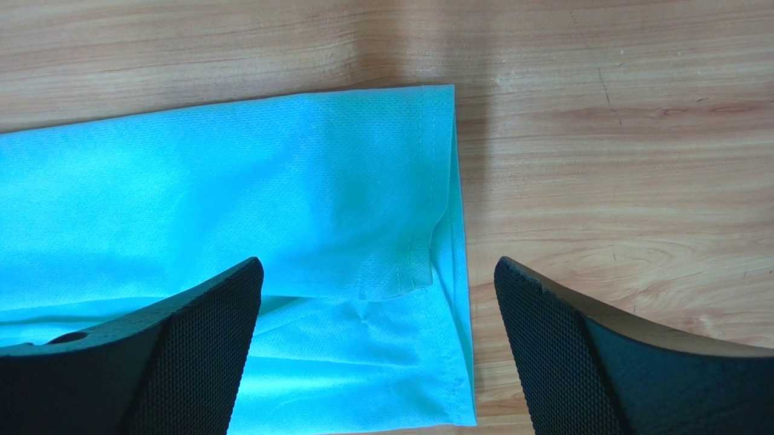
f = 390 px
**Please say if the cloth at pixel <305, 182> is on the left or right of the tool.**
left

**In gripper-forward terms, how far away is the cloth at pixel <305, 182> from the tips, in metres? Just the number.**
0.052

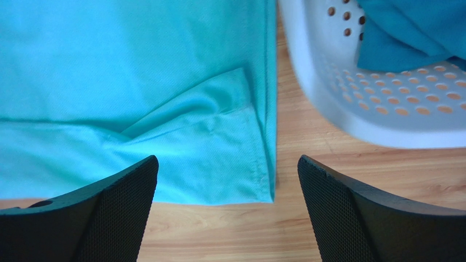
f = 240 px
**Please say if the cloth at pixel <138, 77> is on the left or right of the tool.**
left

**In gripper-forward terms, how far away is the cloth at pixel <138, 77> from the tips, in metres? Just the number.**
0.101

